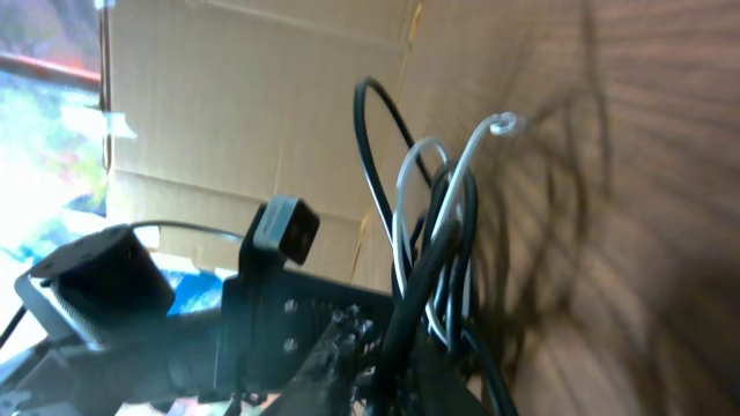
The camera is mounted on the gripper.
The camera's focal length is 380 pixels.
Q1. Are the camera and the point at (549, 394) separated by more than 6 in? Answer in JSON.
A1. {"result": false}

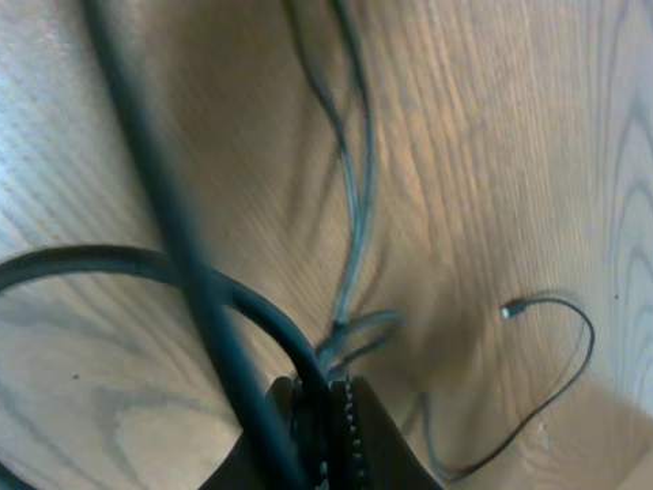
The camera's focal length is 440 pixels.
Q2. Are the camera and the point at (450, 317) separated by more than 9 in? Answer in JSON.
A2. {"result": true}

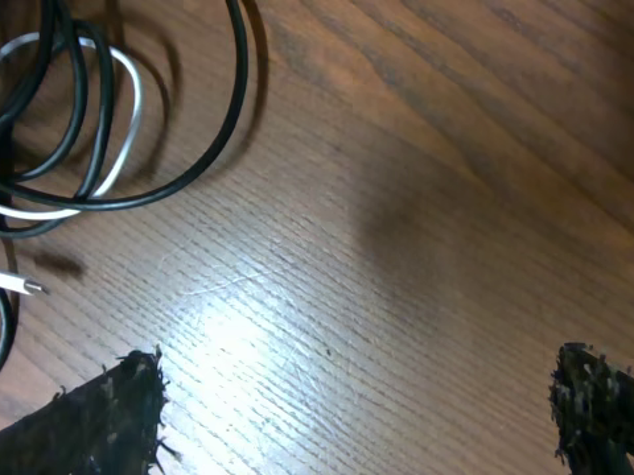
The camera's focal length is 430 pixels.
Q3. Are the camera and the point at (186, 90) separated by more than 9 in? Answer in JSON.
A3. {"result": false}

